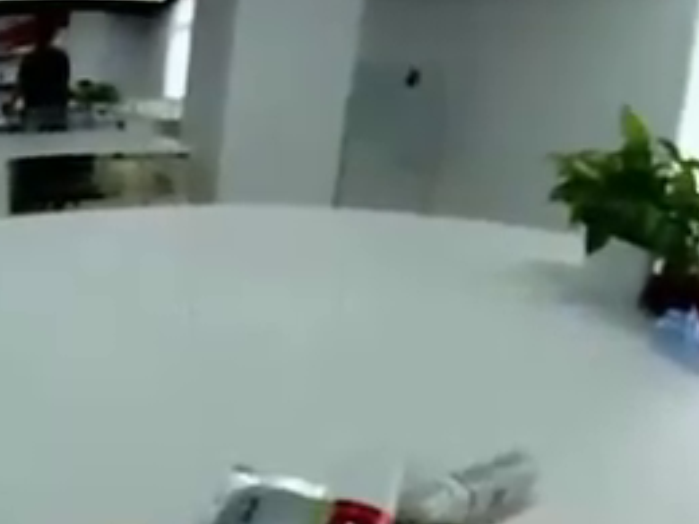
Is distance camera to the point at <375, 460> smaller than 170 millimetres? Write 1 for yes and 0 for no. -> 0
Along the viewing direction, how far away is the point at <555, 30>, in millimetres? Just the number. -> 2574
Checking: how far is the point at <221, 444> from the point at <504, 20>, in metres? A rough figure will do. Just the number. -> 2.98
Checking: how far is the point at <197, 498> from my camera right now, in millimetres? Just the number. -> 328
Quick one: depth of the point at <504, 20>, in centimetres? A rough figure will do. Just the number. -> 280
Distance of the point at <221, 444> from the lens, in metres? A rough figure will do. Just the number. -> 0.39
